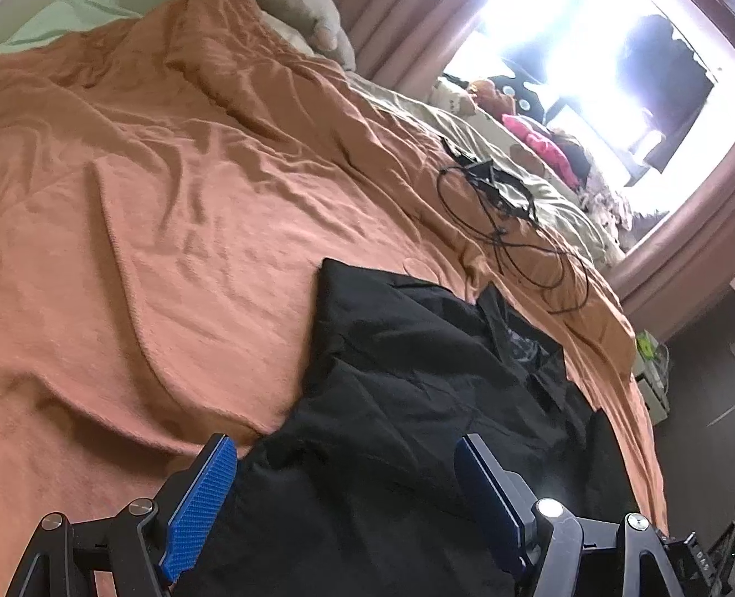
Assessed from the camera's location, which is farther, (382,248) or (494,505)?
(382,248)

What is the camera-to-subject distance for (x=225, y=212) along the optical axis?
0.969 feet

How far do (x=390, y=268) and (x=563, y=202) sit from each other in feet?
2.84

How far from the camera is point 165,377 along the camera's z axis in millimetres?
159

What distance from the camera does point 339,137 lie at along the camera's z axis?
0.49 metres

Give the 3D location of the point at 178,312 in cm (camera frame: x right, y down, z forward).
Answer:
(-12.4, 0.6, 20.1)

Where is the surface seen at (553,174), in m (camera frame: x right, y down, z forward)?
(0.793, -0.552, 1.245)

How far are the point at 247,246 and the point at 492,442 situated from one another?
26.5 centimetres

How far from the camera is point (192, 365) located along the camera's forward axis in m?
0.18

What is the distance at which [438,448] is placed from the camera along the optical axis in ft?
0.70

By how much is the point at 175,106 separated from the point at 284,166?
0.683 ft

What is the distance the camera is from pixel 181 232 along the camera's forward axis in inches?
9.82

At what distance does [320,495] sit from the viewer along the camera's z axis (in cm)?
15.7

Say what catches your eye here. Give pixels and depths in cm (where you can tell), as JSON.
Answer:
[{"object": "orange blanket", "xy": [129, 227], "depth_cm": 22.0}, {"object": "pale pillow", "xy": [296, 0]}, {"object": "large black collared shirt", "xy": [411, 398], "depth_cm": 22.8}]

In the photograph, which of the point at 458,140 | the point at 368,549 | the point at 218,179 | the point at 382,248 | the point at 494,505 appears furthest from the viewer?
the point at 458,140

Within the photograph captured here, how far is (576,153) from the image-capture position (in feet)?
4.17

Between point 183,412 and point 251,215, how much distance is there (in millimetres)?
211

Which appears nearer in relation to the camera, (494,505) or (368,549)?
(494,505)
